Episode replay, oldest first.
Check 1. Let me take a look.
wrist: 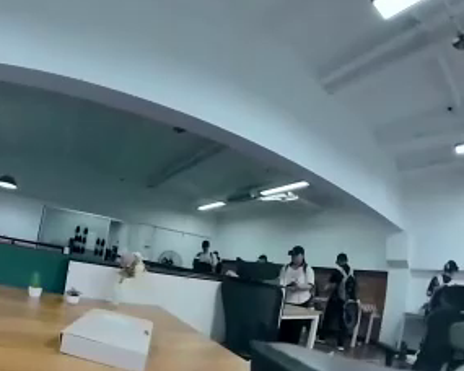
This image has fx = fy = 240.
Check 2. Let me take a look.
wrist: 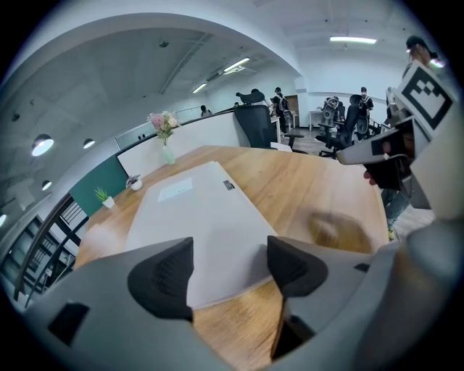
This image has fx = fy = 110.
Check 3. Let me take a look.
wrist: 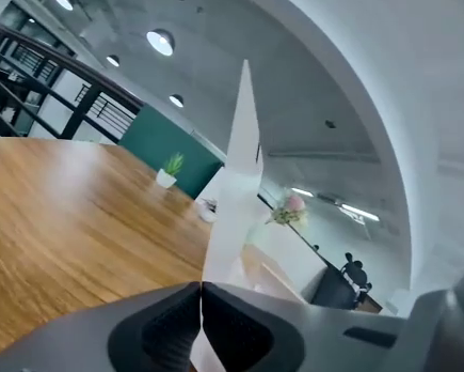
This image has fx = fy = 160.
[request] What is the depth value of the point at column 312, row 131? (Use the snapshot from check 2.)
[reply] 3.22m
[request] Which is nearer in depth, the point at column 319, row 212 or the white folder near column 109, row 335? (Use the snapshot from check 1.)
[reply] the white folder near column 109, row 335
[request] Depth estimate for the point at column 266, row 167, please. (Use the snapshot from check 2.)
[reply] 0.36m
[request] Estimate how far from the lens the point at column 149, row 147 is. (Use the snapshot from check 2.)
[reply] 0.58m
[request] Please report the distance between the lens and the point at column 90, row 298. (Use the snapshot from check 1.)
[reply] 1.08m
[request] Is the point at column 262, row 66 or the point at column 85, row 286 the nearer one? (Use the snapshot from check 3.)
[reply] the point at column 85, row 286
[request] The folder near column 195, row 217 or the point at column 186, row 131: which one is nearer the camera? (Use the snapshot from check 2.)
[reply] the folder near column 195, row 217
